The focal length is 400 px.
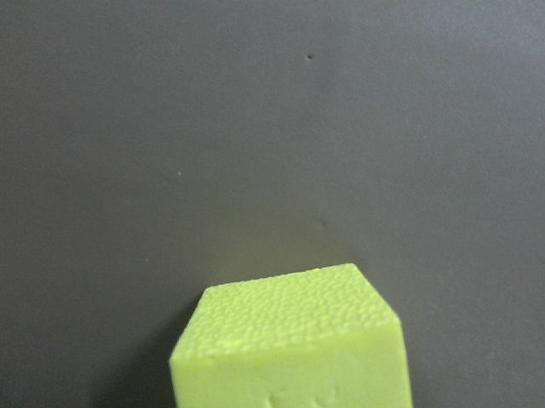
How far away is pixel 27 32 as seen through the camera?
0.494 ft

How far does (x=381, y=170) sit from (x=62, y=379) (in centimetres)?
15.6

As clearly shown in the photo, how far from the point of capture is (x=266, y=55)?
15.2 cm

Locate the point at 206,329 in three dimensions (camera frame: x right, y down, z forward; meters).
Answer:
(-0.020, 0.036, 0.117)

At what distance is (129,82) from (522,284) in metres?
0.176

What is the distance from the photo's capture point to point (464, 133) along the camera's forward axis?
0.507 feet

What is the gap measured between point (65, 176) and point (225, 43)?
8.1 cm

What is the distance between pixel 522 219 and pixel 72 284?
0.182m

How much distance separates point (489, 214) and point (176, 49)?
0.455ft

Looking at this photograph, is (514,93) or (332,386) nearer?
(332,386)

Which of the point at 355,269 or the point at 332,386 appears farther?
the point at 355,269

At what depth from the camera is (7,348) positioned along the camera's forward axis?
0.162 metres

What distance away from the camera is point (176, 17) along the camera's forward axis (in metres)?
0.150

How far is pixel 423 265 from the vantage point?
160 mm

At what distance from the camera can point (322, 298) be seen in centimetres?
12.8

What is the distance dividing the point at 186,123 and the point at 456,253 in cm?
11.9

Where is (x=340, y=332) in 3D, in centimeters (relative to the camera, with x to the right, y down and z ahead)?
(1.7, 3.2, 10.2)

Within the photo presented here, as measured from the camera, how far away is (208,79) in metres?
0.153

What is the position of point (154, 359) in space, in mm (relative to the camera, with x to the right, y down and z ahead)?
(-49, 63, 163)

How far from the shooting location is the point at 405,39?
151 millimetres

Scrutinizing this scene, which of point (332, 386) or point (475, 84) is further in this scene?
point (475, 84)
